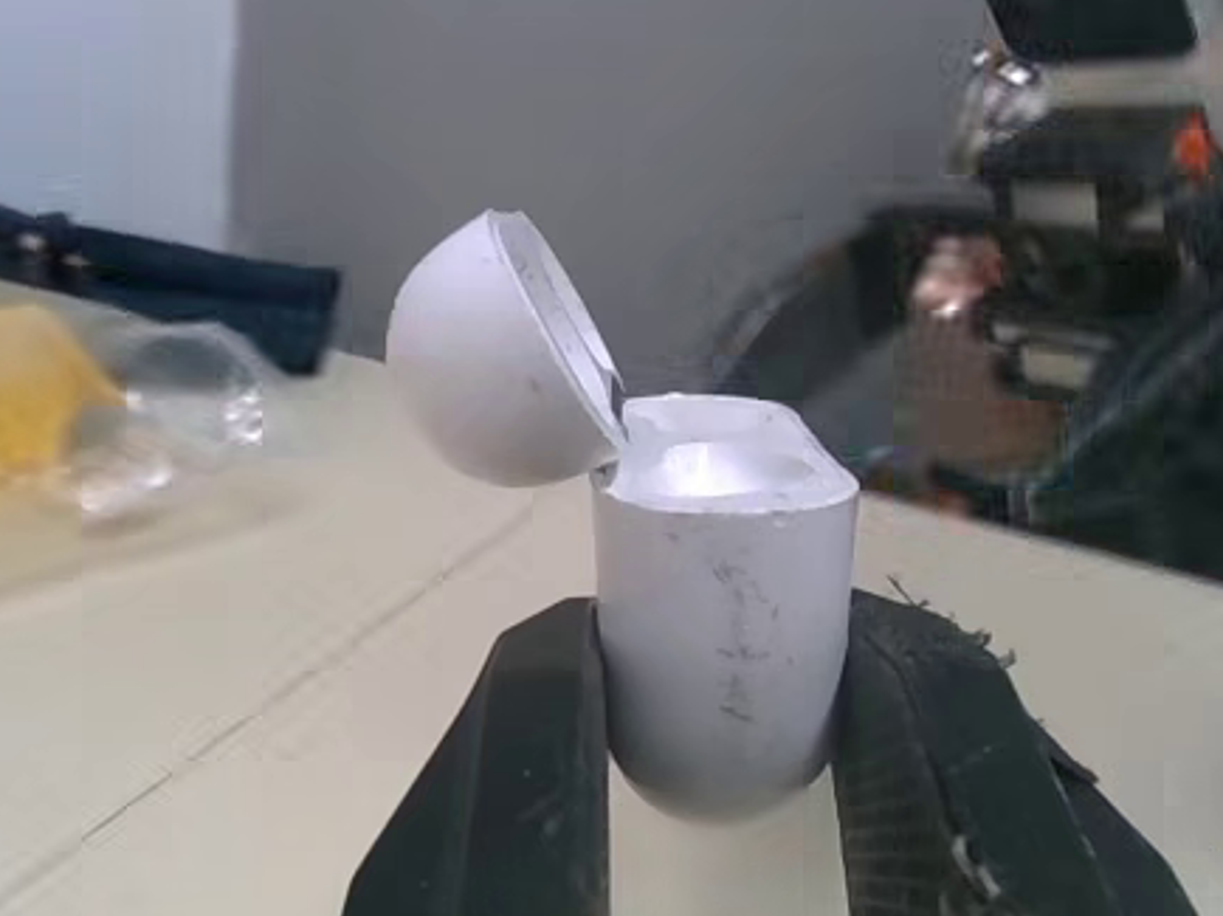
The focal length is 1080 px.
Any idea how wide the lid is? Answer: 0.017 metres
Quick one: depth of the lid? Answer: 0.084 metres
